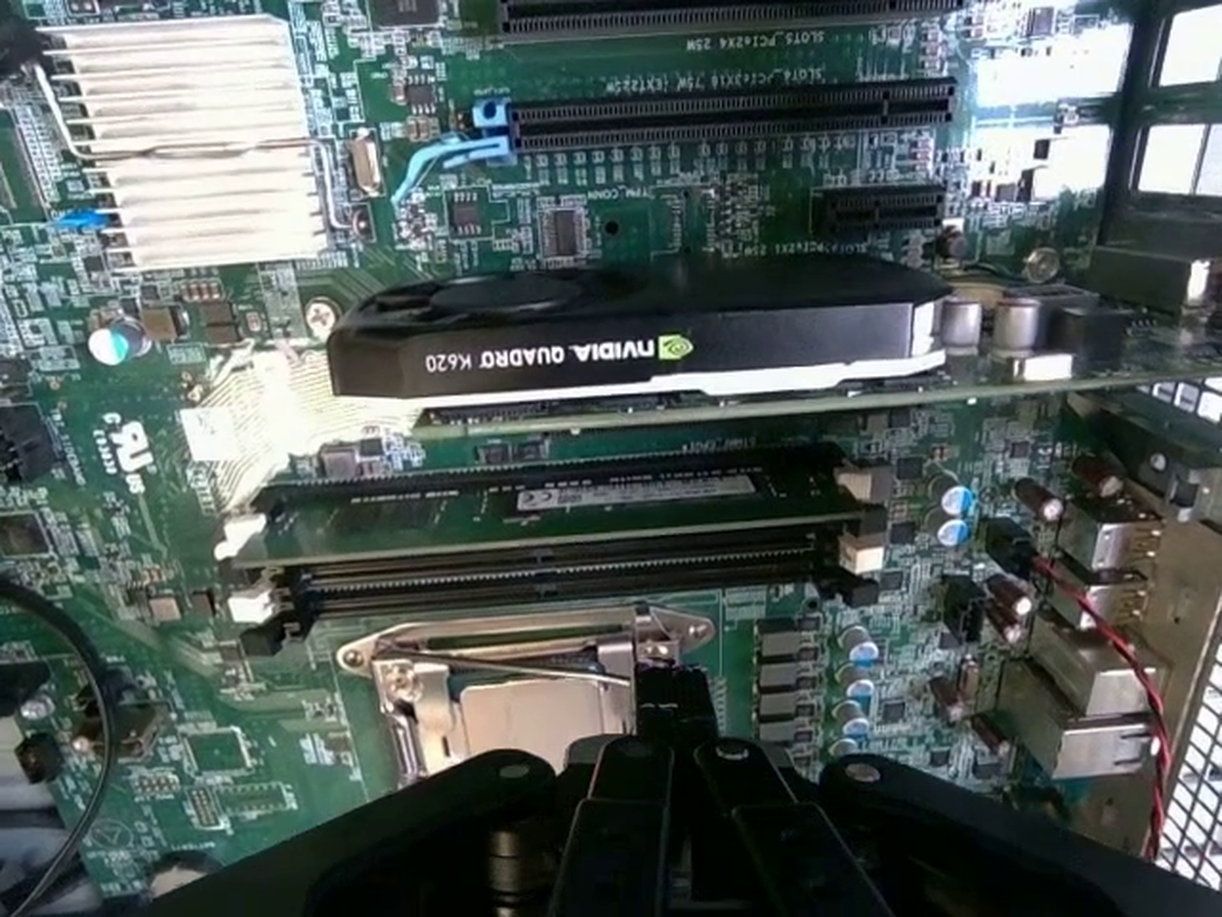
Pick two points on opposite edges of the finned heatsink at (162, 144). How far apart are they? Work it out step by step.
True span ≈ 4.5 cm
Opposite edges: (83, 159), (307, 119)
Span in pixels = sqrt((307 - 83)^2 + (159 - 119)^2) = 228 px
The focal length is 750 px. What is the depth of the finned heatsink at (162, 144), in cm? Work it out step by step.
Distance = focal length * true span / span in pixels = 750 * 4.5 / 228 = 14.8 cm
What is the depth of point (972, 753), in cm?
23.3
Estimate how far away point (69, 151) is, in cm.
15.2
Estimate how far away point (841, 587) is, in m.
0.186
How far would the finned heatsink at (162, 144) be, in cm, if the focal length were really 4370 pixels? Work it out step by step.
Distance = focal length * true span / span in pixels = 4370 * 4.5 / 228 = 86.2 cm
